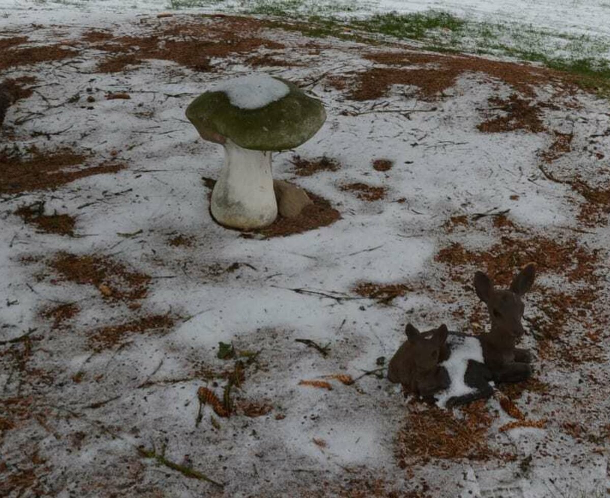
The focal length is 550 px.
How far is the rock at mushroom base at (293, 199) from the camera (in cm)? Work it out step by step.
Edge pixels: (289, 181), (289, 218)
Physical span: about 28.4 cm
Span in the image = 218 - 181 = 37 px
Distance = focal length * physical span / span in the image = 550 * 28.4 / 37 = 422.2 cm
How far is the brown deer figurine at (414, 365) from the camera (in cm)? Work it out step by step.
Edge pixels: (410, 323), (410, 393)
Physical span: about 33.1 cm
Span in the image = 393 - 323 = 70 px
Distance = focal length * physical span / span in the image = 550 * 33.1 / 70 = 260.1 cm
